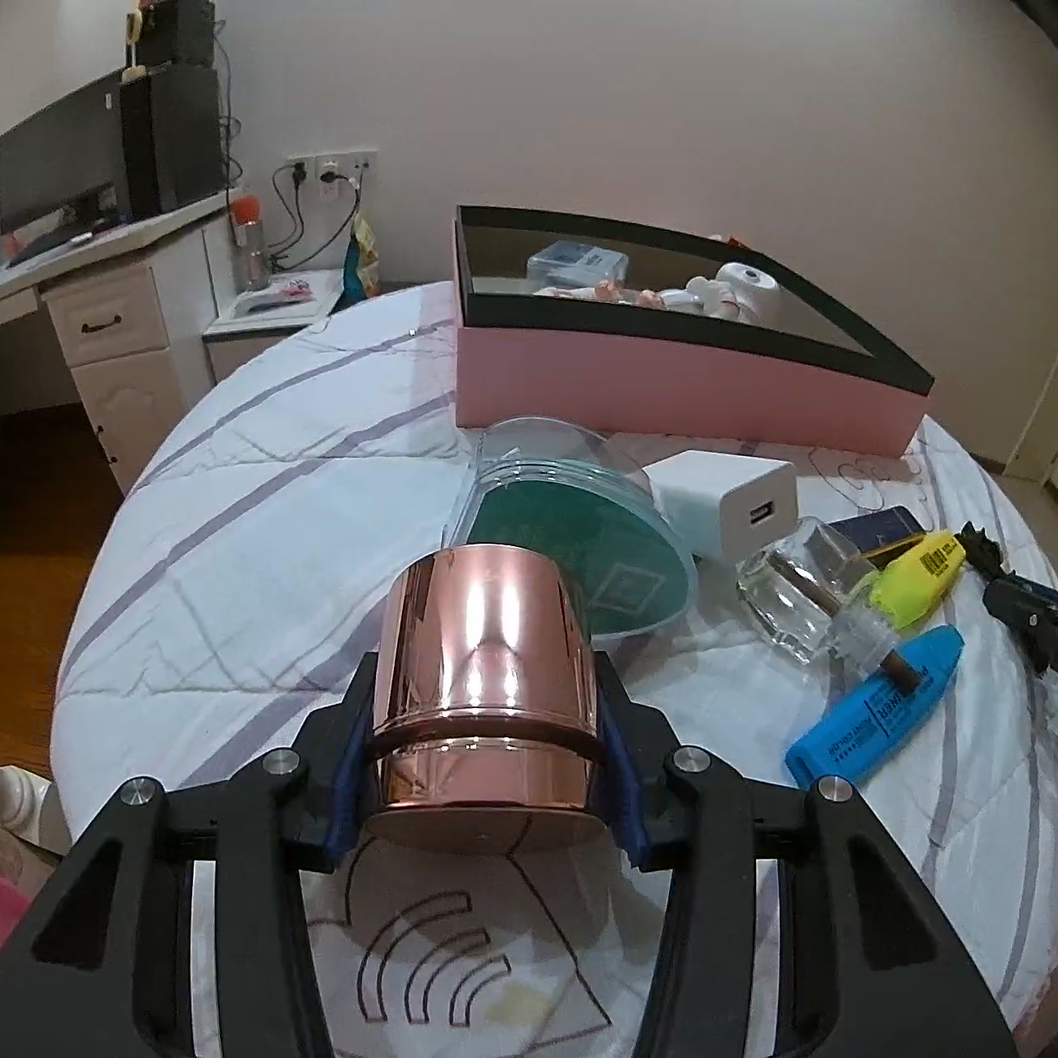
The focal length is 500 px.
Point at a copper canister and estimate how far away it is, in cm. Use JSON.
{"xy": [485, 751], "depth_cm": 7.4}
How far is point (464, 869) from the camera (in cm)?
9.0
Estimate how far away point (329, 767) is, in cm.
7.2
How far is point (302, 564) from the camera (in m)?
0.15
